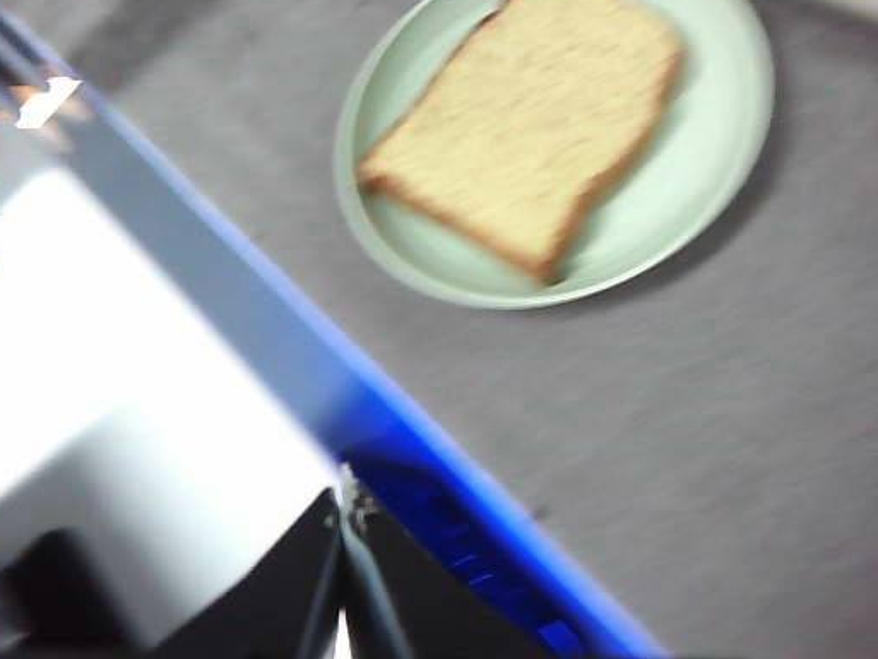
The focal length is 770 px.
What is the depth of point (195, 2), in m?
0.515
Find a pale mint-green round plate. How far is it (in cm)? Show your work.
Location: (699, 158)
Opposite edges: (339, 128), (767, 128)
Size in pixels = 767 - 339 = 428 px
Real size ~ 21.4 cm
Distance from the camera = focal length * real size / size in pixels = 770 * 21.4 / 428 = 38.5 cm
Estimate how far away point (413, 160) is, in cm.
38.9
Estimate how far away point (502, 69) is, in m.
0.390
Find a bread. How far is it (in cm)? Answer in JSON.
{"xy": [546, 101], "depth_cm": 37.8}
